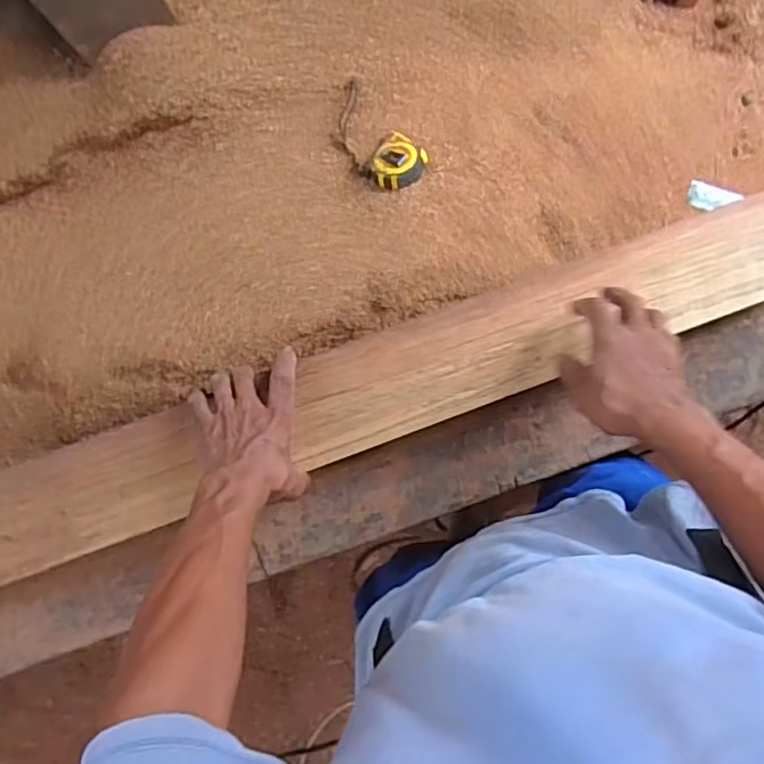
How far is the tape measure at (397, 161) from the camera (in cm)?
81.3
